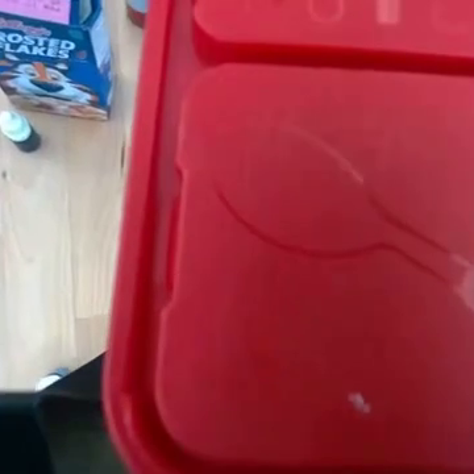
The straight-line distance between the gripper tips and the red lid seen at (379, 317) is 57 mm.
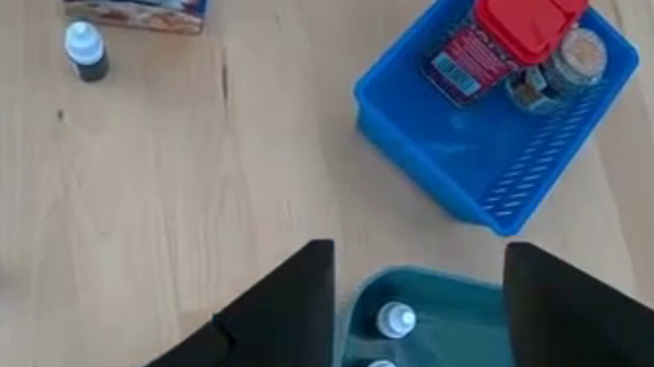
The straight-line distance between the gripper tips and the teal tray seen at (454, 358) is 271 mm.
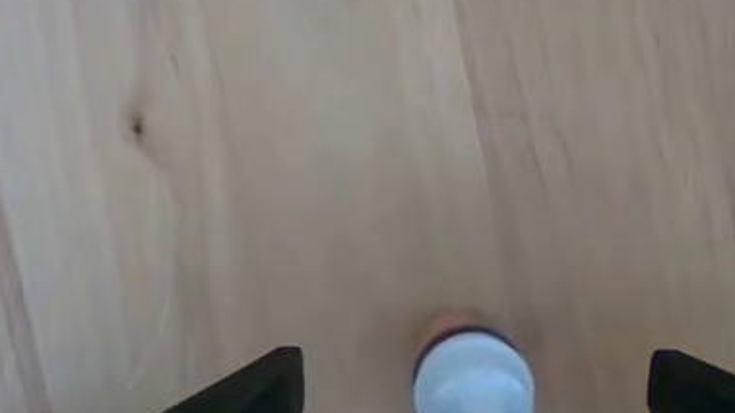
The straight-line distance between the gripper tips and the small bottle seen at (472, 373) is 22 mm.
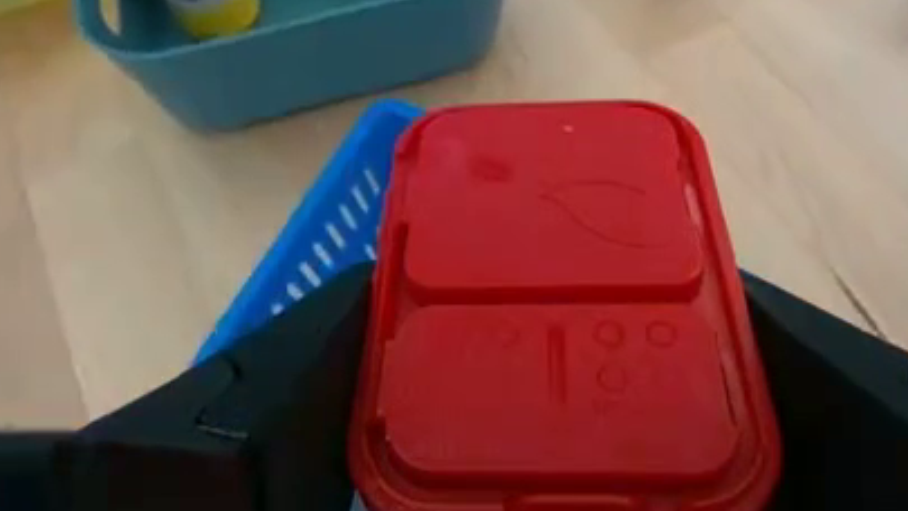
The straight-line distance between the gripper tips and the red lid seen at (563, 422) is 34 mm.
